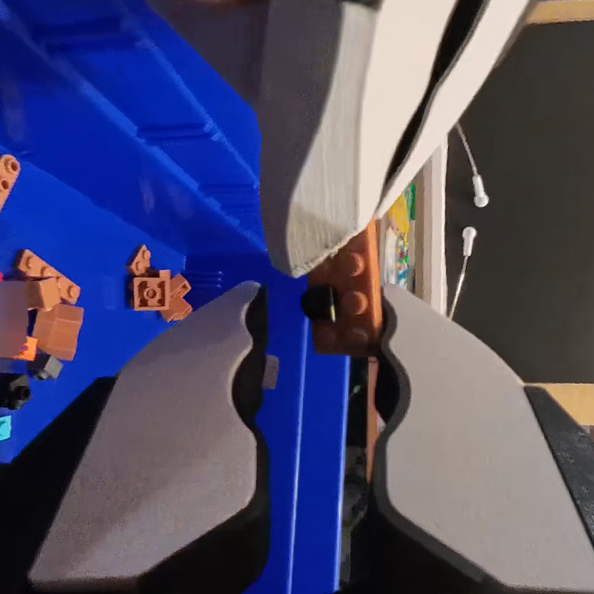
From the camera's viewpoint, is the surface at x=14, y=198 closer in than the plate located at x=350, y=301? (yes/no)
no
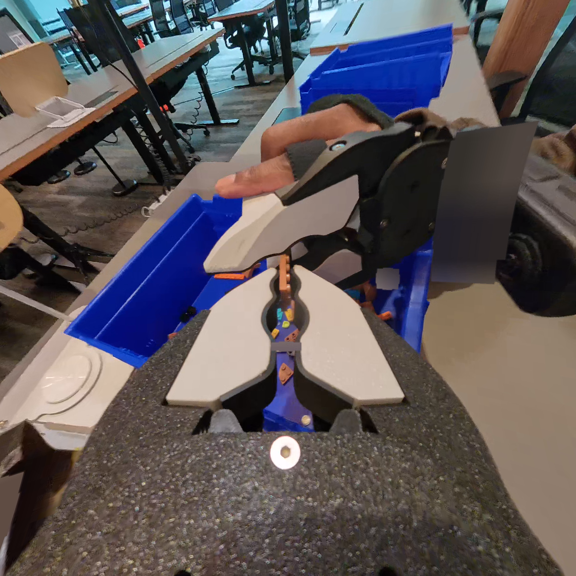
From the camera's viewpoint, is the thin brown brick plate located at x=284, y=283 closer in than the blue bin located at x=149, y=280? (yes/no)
yes
